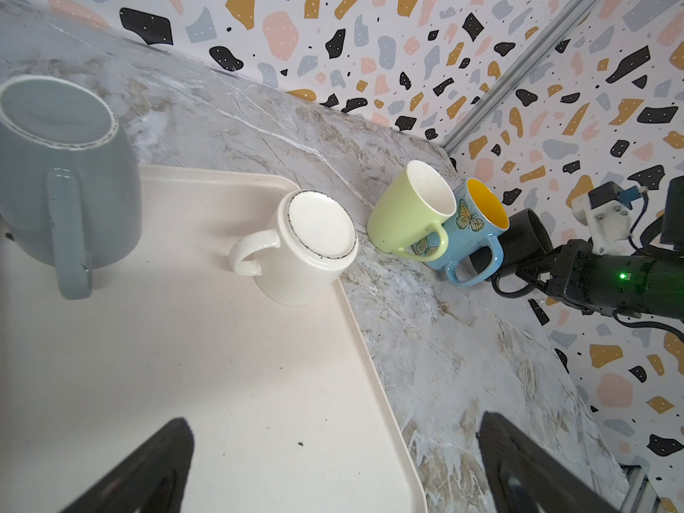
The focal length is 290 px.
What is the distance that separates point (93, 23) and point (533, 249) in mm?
629

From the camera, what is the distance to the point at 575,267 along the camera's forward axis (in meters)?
0.338

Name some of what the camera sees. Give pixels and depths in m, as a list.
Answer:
- blue butterfly mug (471, 226): 0.385 m
- white mug (310, 248): 0.237 m
- black mug (527, 236): 0.417 m

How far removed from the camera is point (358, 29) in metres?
0.474

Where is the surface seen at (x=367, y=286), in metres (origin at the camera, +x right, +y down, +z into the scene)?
(0.032, 0.037, 0.367)

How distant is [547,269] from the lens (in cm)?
40.0

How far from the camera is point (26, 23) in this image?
296mm

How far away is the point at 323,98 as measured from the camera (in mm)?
548

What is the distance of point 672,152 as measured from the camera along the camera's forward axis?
0.488 m

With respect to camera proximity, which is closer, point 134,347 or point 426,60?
point 134,347

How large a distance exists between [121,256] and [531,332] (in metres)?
0.617

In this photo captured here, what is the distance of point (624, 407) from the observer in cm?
53.0

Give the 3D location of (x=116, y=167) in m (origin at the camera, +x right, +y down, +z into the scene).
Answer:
(-0.140, -0.051, 0.179)

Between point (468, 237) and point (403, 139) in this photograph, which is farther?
point (403, 139)

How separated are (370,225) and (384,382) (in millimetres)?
194

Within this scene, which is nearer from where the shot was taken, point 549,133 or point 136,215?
point 136,215

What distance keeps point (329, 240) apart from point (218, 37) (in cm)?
35.6

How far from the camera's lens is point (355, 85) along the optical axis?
21.64 inches
